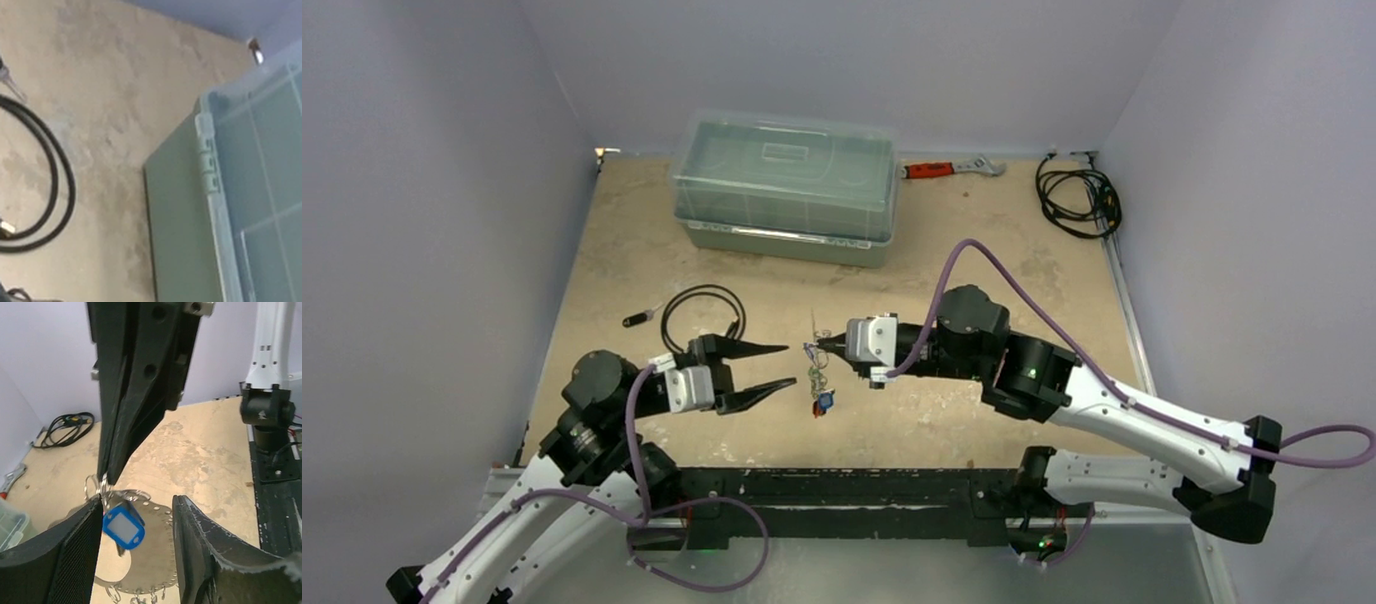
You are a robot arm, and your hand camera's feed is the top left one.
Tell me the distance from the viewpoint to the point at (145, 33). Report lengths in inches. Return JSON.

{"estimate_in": 32.5}

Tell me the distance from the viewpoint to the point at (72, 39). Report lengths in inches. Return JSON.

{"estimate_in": 28.6}

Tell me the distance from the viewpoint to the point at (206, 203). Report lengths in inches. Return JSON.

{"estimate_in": 21.9}

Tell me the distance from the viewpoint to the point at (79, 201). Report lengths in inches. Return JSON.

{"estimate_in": 24.0}

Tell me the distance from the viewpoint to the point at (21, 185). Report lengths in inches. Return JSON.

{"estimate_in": 22.6}

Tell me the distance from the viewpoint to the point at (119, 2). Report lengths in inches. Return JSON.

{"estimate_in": 32.6}

